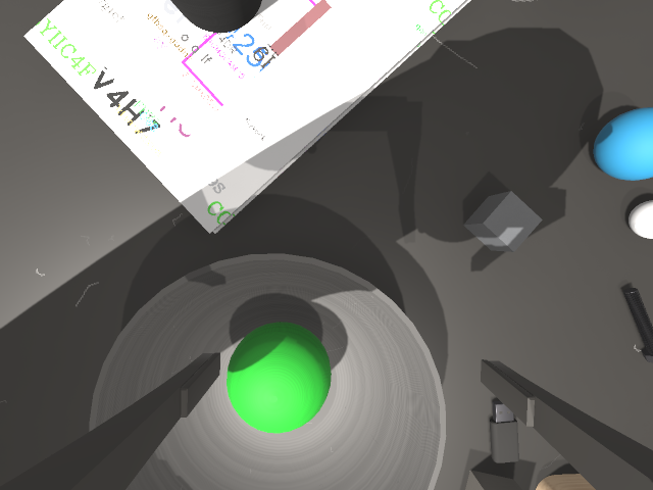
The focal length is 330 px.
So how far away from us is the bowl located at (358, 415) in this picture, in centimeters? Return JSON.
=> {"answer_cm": 21.2}
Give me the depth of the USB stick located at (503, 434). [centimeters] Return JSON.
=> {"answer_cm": 22.0}
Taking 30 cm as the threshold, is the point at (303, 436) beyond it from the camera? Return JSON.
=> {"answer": false}
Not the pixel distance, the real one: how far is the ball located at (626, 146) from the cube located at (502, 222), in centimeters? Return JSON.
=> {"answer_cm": 8.2}
